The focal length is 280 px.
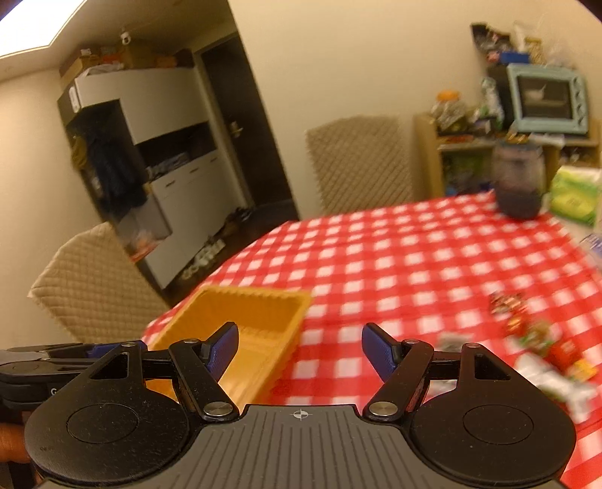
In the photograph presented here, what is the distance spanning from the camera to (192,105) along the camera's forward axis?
2582 mm

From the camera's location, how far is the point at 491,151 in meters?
1.130

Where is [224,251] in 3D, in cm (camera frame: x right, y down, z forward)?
(-73.5, -7.7, 266.9)

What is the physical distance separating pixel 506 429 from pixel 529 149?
0.591 m

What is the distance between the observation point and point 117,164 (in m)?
1.818

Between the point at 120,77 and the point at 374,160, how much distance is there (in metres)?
2.204

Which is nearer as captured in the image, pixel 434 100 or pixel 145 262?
pixel 434 100

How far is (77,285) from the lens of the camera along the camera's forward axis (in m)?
0.711

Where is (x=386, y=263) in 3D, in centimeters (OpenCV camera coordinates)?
(15.5, 0.6, 48.9)

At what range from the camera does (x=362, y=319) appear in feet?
1.282

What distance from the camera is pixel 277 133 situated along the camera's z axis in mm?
1414

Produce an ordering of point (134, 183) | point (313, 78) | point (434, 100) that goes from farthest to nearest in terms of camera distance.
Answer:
point (134, 183) > point (313, 78) > point (434, 100)

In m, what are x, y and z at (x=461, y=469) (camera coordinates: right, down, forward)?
(0.029, 0.038, 0.034)

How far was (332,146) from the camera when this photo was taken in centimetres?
116.4

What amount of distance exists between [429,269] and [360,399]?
253 mm

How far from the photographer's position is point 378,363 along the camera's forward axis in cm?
10.6

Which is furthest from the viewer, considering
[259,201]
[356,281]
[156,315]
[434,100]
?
[259,201]

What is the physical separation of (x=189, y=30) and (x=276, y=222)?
242.0cm

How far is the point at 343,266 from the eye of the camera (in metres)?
0.521

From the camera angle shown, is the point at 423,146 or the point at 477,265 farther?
the point at 423,146

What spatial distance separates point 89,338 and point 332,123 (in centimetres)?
125.8

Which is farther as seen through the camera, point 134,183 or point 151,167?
point 151,167

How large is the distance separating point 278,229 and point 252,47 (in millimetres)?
1137
